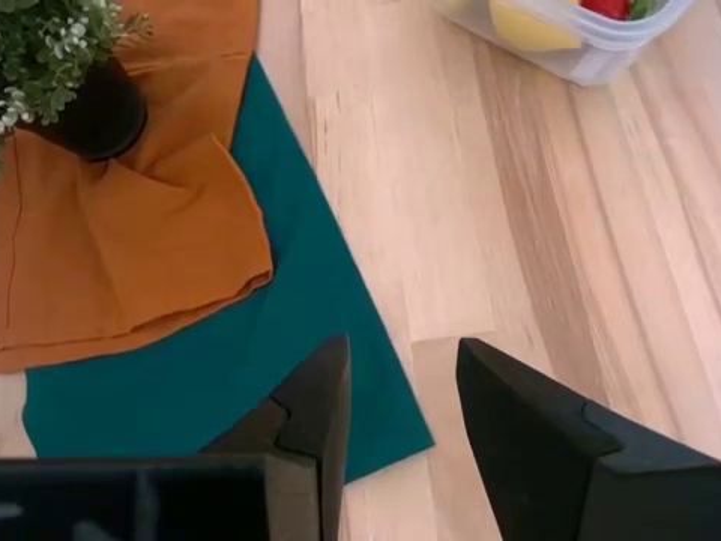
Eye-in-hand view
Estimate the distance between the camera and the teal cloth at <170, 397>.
Around 288 millimeters.
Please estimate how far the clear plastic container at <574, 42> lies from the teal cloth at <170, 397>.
My estimate is 292 millimeters.
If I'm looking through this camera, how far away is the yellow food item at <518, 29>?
Close to 275 millimeters.
